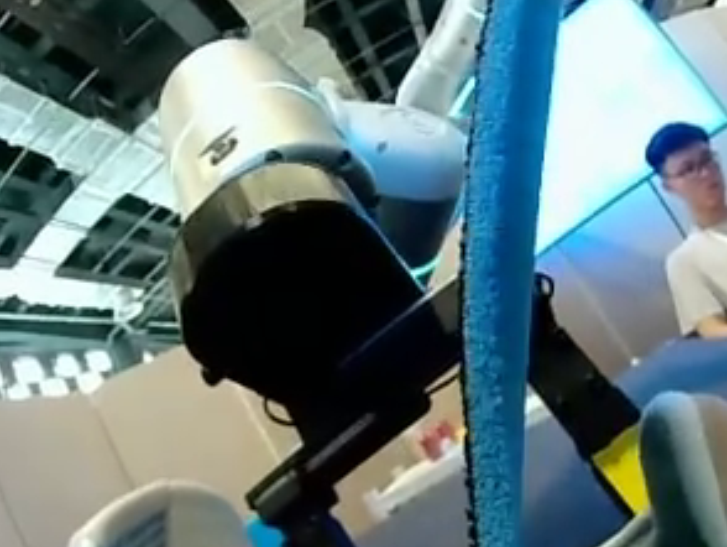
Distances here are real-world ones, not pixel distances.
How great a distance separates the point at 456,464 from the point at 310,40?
4.60 metres

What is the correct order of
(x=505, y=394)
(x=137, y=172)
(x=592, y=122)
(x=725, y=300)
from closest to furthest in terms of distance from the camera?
(x=505, y=394), (x=725, y=300), (x=592, y=122), (x=137, y=172)

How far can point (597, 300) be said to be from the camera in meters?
1.96

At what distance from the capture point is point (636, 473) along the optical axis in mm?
123

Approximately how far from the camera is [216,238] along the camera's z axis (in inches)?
5.53

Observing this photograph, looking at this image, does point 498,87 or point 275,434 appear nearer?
point 498,87

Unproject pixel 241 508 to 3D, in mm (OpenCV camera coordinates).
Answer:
(-672, 1123, 2411)

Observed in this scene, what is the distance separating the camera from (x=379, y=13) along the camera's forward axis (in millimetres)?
5507

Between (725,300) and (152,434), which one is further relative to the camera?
(152,434)

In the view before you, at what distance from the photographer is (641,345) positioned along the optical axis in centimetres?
185.0

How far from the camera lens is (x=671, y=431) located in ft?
0.30

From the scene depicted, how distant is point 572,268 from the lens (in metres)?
2.02

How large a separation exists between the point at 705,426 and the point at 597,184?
1.83 m

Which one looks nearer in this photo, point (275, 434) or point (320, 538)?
point (320, 538)

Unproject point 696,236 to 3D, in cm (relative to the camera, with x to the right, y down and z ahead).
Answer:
(90.0, -14.2, 124.2)

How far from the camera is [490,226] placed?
0.06m

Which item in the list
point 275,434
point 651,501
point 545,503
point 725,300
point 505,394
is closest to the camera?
point 505,394

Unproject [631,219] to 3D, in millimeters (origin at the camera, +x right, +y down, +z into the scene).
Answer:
(1044, -254, 1891)

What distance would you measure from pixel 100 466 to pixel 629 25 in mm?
2781

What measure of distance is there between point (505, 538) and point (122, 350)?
7551 millimetres

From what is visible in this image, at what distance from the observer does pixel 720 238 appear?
1169 millimetres

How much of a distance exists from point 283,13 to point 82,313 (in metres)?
4.60

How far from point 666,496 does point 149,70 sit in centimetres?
573.9
